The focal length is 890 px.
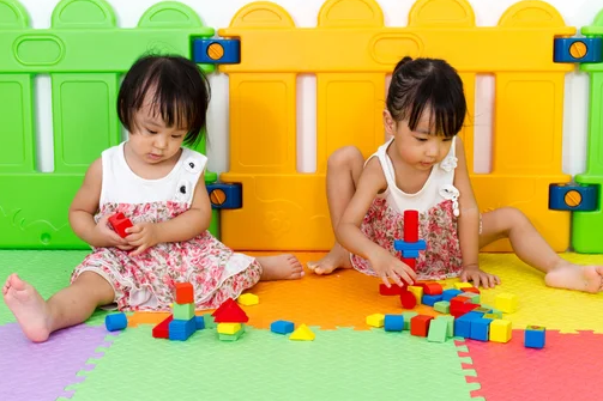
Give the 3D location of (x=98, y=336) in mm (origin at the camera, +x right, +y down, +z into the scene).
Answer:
(-304, 205, 1332)

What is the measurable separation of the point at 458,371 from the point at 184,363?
0.37 m

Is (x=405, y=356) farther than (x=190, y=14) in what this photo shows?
No

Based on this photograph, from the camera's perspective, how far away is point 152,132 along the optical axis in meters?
1.58

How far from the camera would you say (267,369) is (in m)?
1.19

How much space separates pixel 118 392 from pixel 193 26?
1007mm

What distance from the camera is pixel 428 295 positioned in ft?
4.98

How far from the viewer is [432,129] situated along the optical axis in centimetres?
157

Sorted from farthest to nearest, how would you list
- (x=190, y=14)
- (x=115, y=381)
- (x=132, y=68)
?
(x=190, y=14) → (x=132, y=68) → (x=115, y=381)

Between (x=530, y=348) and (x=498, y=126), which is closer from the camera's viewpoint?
(x=530, y=348)

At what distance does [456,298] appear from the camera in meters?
1.45

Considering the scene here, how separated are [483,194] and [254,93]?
1.77 ft

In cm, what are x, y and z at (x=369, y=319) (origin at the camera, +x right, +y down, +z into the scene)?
(11, 19, 139)

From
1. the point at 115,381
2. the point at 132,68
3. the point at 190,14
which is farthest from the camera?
the point at 190,14

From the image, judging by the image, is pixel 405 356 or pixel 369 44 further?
pixel 369 44

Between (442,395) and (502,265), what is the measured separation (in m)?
0.77

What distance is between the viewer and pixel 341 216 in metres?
1.76

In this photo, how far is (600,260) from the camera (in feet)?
6.12

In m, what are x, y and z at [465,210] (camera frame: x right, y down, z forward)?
(0.32, 0.02, 1.70)

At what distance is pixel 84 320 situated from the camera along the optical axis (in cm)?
141

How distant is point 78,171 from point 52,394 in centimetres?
91

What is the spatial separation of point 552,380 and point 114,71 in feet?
3.82

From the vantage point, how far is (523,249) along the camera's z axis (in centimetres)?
174
